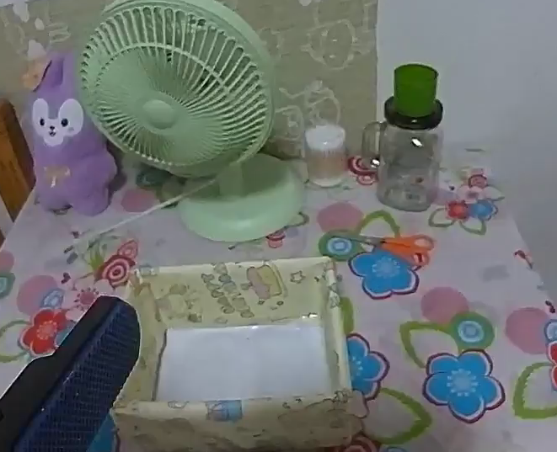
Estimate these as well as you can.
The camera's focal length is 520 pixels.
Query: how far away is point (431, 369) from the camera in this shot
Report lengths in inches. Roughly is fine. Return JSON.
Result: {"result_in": 20}
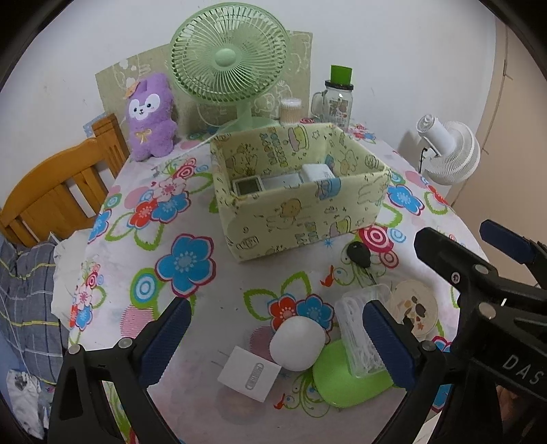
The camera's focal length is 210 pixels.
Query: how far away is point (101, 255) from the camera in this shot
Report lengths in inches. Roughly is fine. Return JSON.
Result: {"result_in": 10}
